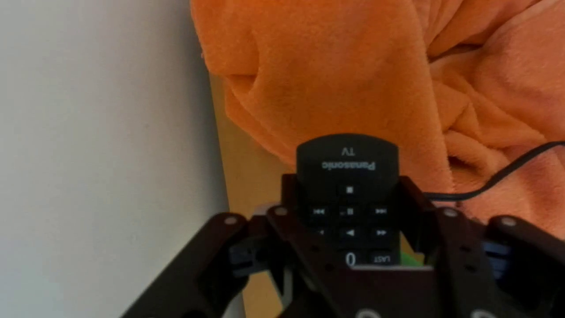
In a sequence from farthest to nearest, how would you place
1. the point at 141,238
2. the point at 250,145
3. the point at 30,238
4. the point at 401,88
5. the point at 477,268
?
the point at 250,145 → the point at 141,238 → the point at 30,238 → the point at 401,88 → the point at 477,268

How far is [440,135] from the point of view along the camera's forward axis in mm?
180

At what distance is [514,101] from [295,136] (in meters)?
0.155

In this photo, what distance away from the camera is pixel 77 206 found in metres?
0.228

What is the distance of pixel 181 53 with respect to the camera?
13.75 inches

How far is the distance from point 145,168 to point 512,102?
0.288m

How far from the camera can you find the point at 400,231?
0.153 m

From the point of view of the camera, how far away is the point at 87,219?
23.1cm

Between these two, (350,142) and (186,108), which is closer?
(350,142)

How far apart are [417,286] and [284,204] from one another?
0.191 feet

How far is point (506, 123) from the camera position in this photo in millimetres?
219

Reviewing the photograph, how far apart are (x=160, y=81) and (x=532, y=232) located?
308 millimetres

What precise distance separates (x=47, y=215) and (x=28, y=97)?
0.080 metres

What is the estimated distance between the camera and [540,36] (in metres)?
0.214

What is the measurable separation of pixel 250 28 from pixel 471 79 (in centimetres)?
16.8

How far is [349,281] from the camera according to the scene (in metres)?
0.079

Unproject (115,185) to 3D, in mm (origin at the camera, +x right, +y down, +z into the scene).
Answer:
(-132, 20, 254)

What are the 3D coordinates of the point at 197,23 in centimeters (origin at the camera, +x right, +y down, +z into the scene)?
(-5.7, -8.9, 21.1)

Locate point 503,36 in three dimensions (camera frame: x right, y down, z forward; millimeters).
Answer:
(149, -84, 219)

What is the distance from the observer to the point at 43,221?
209 millimetres

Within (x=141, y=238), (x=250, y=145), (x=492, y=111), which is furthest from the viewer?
(x=250, y=145)

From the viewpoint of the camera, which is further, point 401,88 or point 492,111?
point 492,111

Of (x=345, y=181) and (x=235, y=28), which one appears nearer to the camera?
(x=345, y=181)
